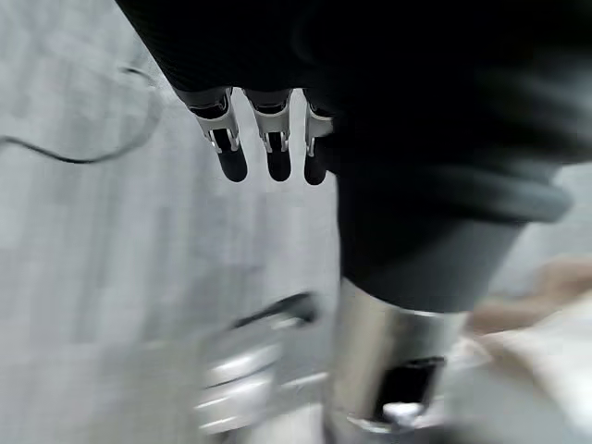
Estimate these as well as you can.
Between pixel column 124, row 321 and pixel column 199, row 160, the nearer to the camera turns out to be pixel column 124, row 321.
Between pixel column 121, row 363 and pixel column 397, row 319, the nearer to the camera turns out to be pixel column 397, row 319.
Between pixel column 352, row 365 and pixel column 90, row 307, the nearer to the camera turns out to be pixel column 352, row 365.
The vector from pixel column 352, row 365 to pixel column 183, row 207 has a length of 58.1 cm.
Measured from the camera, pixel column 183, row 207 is 61.9 cm away.
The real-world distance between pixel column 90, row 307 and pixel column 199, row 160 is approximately 37.2 cm.
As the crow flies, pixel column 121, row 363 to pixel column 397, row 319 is 60.9 cm.
